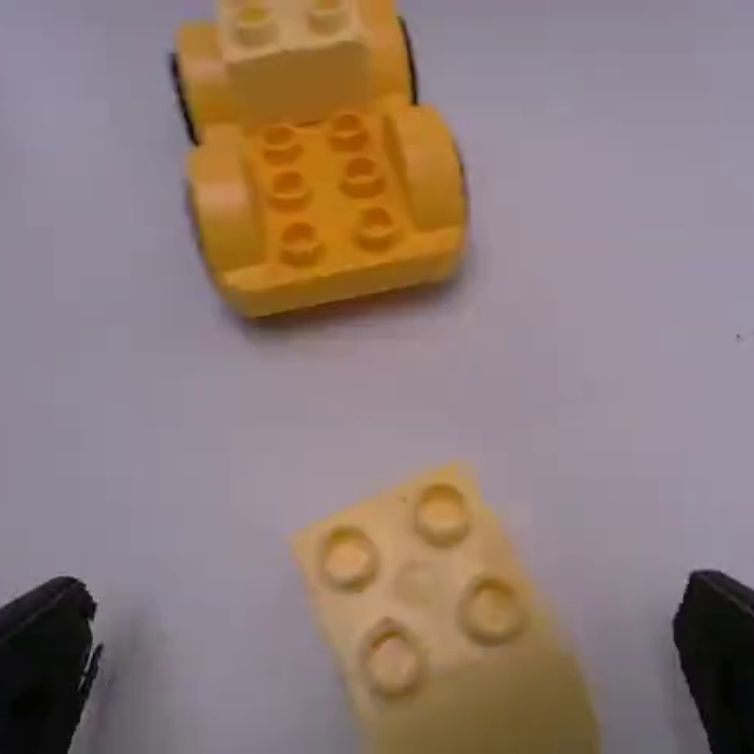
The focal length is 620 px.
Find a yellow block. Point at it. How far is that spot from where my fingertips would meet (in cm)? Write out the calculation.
Where the fingertips would meet: pixel (388, 610), depth ≈ 9.5 cm
Yellow block: pixel (456, 666), depth ≈ 9.0 cm
Forward = object depth - fingertip depth = 9.0 - 9.5 = -0.5 cm
Right of the fingertips ≈ 1.0 cm
Down from the fingertips ≈ 0.6 cm
Straight-line distance = sqrt(forward^2 + right^2 + down^2) = sqrt((-0.5)^2 + 1.0^2 + 0.6^2) = 1.3 cm
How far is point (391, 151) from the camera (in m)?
0.135
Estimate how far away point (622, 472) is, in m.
0.125
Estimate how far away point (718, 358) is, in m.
0.138
